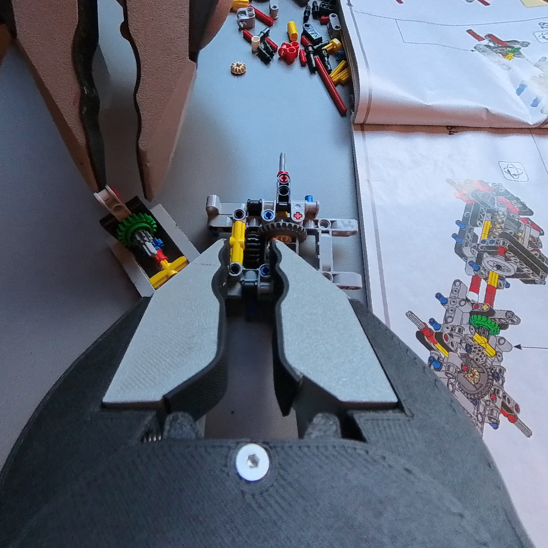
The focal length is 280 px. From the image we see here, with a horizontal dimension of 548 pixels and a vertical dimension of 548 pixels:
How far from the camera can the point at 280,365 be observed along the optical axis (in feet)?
0.246

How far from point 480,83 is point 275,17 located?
0.181 m

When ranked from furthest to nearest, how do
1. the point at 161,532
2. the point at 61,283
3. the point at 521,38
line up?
1. the point at 521,38
2. the point at 61,283
3. the point at 161,532

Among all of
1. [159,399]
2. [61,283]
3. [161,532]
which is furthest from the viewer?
[61,283]

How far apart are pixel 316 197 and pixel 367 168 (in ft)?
0.133

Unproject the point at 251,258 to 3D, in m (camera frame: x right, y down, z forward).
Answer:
(-0.014, -0.009, 0.154)

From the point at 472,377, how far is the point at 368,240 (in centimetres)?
8.8

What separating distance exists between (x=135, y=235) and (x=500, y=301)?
0.205 metres

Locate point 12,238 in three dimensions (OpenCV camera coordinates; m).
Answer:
(-0.170, -0.023, 0.167)

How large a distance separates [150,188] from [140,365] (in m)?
0.096

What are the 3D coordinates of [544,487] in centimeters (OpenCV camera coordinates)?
(12.0, 9.5, 13.8)

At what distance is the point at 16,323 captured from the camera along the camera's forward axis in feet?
0.489

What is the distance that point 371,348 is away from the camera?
8.0 cm

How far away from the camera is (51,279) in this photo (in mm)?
159

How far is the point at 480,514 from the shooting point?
0.051m

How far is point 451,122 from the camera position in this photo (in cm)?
20.8

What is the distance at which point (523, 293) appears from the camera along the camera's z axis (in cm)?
17.1

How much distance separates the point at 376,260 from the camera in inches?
6.78

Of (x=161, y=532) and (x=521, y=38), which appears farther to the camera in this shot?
(x=521, y=38)

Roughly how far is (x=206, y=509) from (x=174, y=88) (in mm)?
142

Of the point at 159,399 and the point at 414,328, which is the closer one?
the point at 159,399

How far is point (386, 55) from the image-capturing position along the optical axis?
0.218 m

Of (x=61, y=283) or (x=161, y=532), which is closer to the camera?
(x=161, y=532)
